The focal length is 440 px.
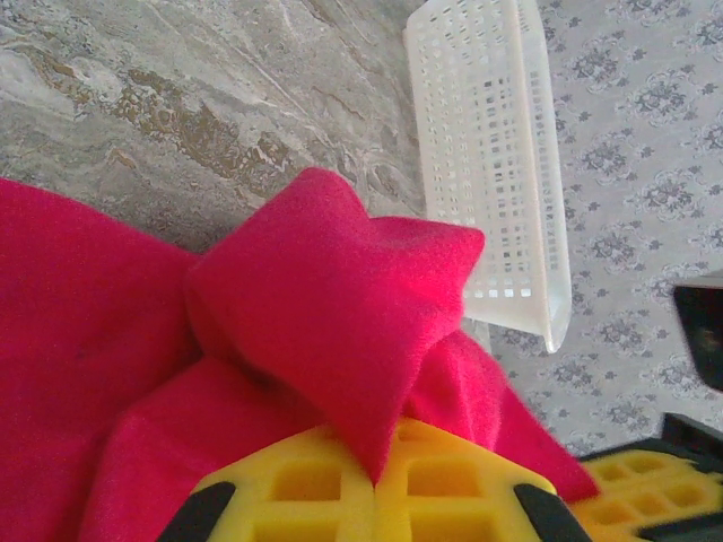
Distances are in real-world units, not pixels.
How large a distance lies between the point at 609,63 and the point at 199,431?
618 millimetres

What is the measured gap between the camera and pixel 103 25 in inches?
6.05

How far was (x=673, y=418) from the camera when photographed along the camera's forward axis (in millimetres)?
182

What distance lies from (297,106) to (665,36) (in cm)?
50.0

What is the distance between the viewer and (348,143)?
0.992 ft

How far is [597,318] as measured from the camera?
0.595 meters

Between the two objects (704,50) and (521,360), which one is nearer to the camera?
(704,50)

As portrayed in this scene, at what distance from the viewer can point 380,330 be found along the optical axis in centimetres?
7.8

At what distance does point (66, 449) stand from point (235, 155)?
5.35 inches

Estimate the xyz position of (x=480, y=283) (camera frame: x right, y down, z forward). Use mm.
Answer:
(97, 10, 379)

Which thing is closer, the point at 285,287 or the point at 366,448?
the point at 366,448

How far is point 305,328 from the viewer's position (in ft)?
0.290

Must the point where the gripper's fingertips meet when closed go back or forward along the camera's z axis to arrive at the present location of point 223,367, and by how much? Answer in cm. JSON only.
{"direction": "forward", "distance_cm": 4.7}

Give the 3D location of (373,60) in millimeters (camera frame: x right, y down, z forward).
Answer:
(5, -166, 347)

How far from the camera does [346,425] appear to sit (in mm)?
74

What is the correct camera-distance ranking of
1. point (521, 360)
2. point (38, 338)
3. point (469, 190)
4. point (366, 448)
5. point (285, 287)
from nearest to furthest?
point (366, 448) < point (285, 287) < point (38, 338) < point (469, 190) < point (521, 360)

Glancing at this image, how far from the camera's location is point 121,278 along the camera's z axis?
5.52 inches

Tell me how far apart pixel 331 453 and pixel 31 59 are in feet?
0.483

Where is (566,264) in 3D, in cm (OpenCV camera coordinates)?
(25.1, -0.9, 55.5)

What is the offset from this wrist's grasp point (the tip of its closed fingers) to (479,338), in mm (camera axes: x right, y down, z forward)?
(139, 48, 459)

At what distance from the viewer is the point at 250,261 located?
0.369 ft

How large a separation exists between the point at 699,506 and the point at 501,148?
0.900 feet

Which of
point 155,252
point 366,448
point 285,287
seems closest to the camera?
point 366,448

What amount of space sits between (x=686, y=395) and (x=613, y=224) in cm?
23.8

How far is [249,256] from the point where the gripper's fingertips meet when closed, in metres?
0.054

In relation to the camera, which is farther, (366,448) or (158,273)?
(158,273)

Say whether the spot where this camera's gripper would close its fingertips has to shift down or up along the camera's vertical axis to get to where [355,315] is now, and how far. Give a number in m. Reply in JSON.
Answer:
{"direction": "up", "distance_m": 0.027}
